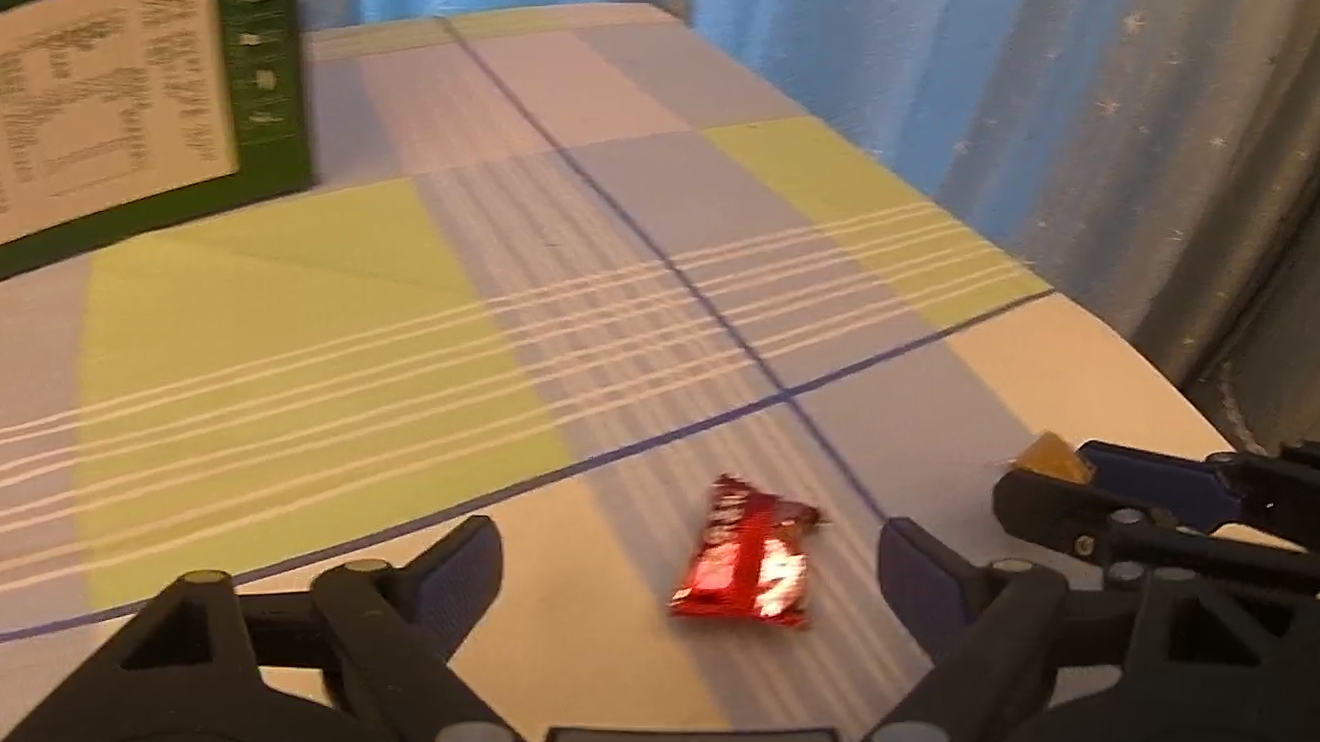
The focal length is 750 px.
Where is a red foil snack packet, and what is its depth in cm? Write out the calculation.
Position in the image: (749, 564)
Opposite edges: (698, 544), (807, 560)
Size in the image = √((807 − 698)² + (560 − 544)²) = 110 px
Physical size ≈ 2.8 cm
Depth = focal length × physical size ÷ size in the image = 750 × 2.8 ÷ 110 = 19.1 cm
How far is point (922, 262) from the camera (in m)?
0.315
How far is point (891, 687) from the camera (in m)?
0.171
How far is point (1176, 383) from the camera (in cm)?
109.2
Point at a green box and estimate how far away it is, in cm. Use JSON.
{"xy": [111, 82], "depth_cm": 20.6}
